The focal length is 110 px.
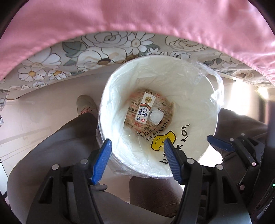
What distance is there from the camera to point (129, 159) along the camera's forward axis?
0.637 ft

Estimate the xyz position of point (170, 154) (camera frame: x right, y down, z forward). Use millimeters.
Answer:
(31, 39, 95)

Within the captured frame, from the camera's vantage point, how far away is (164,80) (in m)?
0.27

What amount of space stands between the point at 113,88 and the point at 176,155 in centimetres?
15.9

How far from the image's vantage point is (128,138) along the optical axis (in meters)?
0.29

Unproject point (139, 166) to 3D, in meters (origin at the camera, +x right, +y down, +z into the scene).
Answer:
(0.000, 0.102, 0.192)

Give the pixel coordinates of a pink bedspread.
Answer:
[137,15]

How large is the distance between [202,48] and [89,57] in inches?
6.98

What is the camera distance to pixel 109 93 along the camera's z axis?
0.17m

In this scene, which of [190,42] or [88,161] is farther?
[190,42]

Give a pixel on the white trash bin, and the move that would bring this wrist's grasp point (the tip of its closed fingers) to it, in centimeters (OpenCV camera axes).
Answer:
[204,96], offset (14.8, -7.5, 7.1)

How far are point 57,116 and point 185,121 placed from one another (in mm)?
677

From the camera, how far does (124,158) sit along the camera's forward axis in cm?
18.5

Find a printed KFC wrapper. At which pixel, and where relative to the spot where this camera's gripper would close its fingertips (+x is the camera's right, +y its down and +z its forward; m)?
(133, 112), offset (-0.022, -0.044, 0.293)

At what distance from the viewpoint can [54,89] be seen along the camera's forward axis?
0.49 m

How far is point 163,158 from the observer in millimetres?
251

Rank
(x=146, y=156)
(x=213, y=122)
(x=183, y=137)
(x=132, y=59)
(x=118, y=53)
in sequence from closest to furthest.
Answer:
(x=118, y=53) < (x=132, y=59) < (x=213, y=122) < (x=146, y=156) < (x=183, y=137)

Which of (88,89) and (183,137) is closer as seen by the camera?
(183,137)

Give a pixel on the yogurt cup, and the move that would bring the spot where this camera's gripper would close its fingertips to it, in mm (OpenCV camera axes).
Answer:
[156,117], offset (69, -23, 285)

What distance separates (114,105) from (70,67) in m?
0.12

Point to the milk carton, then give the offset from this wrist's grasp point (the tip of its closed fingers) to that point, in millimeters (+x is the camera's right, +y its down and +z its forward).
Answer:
(144, 110), offset (23, -51, 288)

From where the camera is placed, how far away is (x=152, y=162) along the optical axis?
22.4 cm
